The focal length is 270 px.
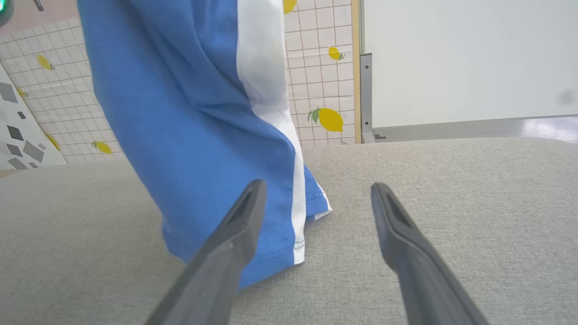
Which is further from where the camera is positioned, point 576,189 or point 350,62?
point 350,62

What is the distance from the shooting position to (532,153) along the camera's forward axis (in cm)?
31.9

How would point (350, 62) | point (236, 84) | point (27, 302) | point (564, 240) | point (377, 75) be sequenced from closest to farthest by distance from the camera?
point (236, 84), point (564, 240), point (27, 302), point (350, 62), point (377, 75)

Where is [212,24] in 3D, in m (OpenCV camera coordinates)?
(-0.040, -0.072, 0.142)

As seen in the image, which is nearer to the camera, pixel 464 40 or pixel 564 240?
pixel 564 240

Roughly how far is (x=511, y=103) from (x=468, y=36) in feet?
1.062

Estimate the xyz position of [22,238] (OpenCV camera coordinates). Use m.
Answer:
(-0.313, 0.090, 0.320)

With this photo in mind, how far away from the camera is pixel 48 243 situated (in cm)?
30.5

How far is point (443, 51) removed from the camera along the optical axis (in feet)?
2.908

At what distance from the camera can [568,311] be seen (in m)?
0.155

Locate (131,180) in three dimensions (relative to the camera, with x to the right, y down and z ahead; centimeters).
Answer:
(-23.0, 2.7, 40.5)

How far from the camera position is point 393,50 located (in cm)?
91.2

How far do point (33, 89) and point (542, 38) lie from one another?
71.68 inches

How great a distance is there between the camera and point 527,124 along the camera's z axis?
0.966m

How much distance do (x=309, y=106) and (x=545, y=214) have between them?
0.719 m

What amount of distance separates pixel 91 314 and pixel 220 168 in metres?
0.171

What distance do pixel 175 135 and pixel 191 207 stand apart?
0.046 metres

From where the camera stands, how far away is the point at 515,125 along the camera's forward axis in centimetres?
97.6

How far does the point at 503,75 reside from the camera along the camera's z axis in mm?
889

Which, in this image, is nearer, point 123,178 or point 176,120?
point 176,120

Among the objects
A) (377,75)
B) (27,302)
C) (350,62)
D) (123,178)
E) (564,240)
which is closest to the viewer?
(564,240)

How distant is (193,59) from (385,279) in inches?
7.90

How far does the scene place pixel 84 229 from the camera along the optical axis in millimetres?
314
